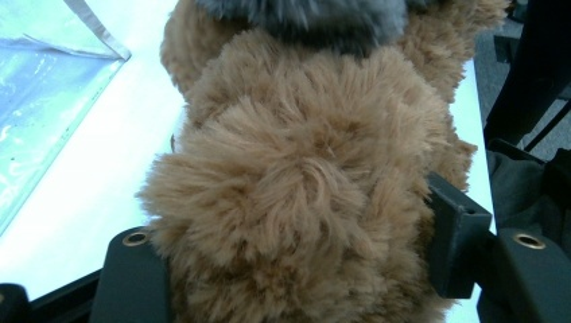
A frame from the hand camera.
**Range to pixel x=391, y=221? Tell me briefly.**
6.5 centimetres or so.

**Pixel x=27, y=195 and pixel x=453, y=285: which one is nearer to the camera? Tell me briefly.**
Should be pixel x=453, y=285.

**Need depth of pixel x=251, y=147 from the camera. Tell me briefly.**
Close to 6.3 centimetres.

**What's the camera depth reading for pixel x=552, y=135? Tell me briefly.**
Estimated at 97.2 centimetres.

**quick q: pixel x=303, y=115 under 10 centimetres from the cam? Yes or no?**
Yes.

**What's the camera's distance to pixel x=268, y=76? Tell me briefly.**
It's about 6.8 centimetres away.

